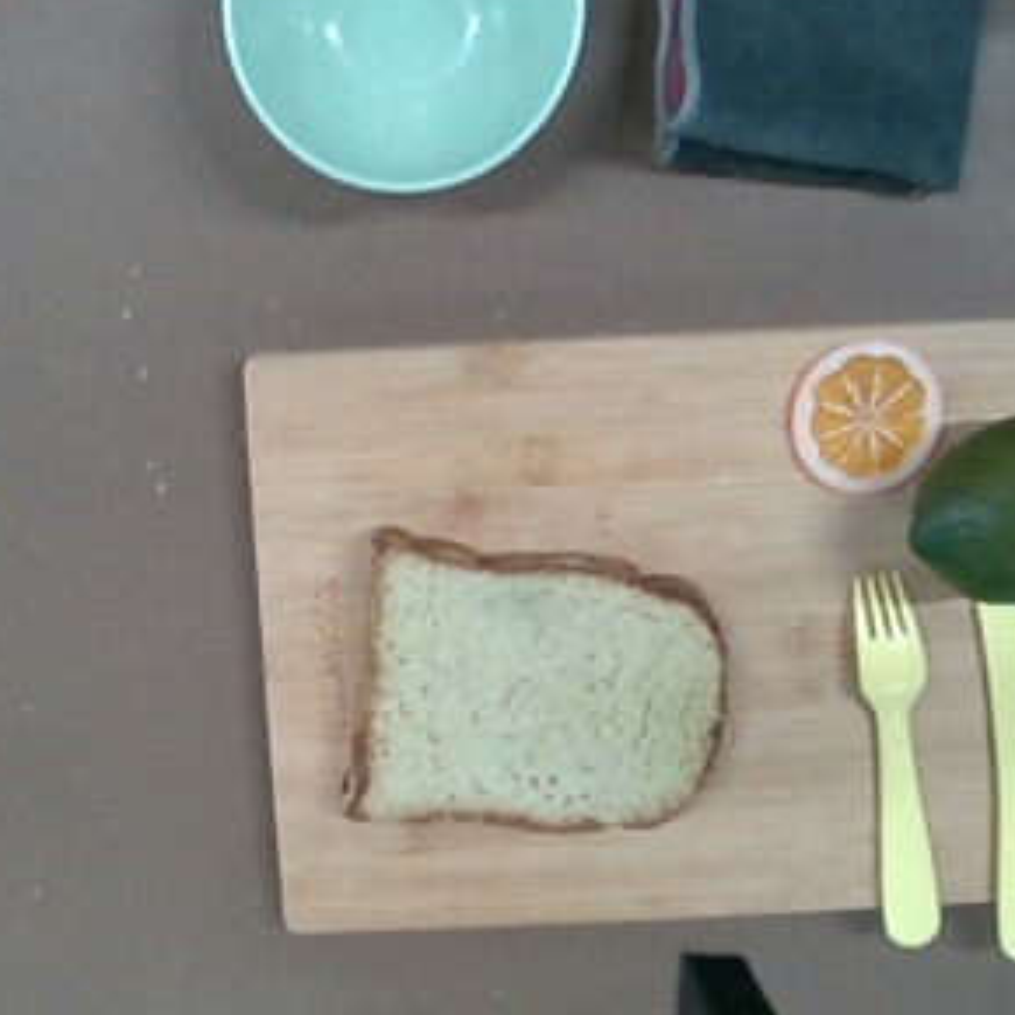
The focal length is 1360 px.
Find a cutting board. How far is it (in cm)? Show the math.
Position in the image: (638, 449)
Edges: (679, 337), (704, 914)
Size in pixels = sqrt((704 - 679)**2 + (914 - 337)**2) = 578 px
Real size ~ 23.8 cm
Distance = focal length * real size / size in pixels = 1360 * 23.8 / 578 = 56.0 cm
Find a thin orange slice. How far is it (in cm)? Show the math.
Position in the image: (866, 400)
Edges: (789, 416), (943, 416)
Size in pixels = 943 - 789 = 154 px
Real size ~ 5.8 cm
Distance = focal length * real size / size in pixels = 1360 * 5.8 / 154 = 51.2 cm
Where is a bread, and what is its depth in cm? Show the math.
Position in the image: (547, 694)
Edges: (365, 673), (722, 718)
Size in pixels = sqrt((722 - 365)**2 + (718 - 673)**2) = 360 px
Real size ~ 13.9 cm
Distance = focal length * real size / size in pixels = 1360 * 13.9 / 360 = 52.5 cm
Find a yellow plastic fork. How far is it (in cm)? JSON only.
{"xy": [887, 645], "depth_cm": 52.1}
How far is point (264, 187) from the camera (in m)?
0.512
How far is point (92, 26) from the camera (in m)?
0.501
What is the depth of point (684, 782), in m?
0.526
